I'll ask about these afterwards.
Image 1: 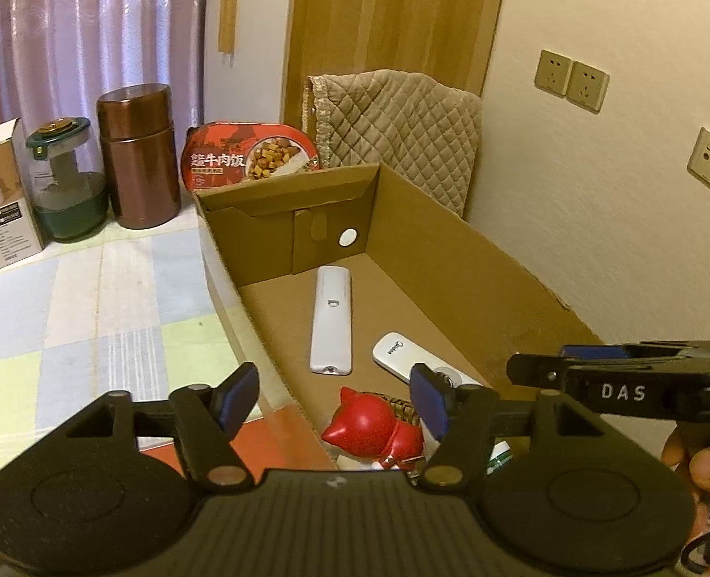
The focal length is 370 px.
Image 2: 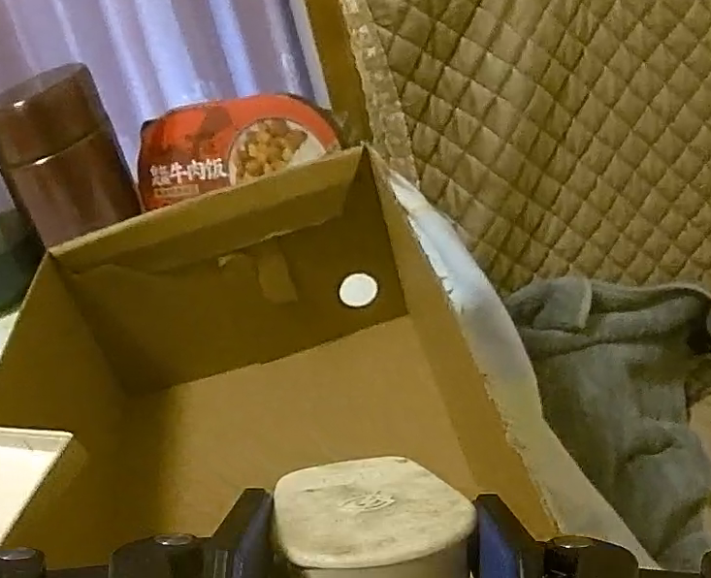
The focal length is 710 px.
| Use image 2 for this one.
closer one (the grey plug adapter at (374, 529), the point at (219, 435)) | the grey plug adapter at (374, 529) |
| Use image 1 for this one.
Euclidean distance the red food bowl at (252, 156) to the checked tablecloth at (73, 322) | 33 cm |
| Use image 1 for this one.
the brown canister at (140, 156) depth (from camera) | 40 cm |
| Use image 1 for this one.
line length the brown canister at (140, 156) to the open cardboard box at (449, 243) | 40 cm |
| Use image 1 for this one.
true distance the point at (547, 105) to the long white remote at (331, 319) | 67 cm |
